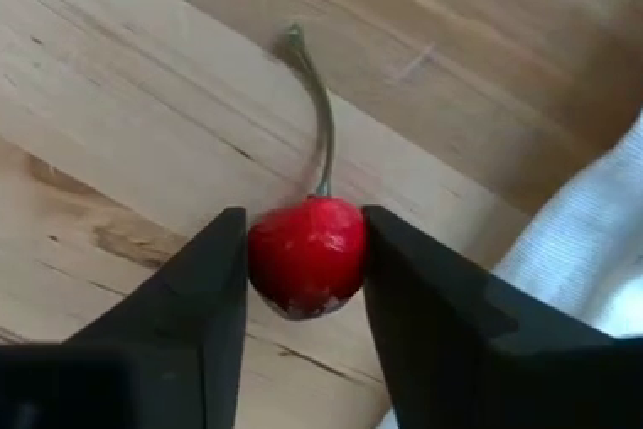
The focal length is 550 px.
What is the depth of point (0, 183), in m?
0.115
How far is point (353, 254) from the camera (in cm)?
9.5
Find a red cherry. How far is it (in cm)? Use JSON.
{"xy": [306, 238], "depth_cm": 9.3}
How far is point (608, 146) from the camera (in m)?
0.100
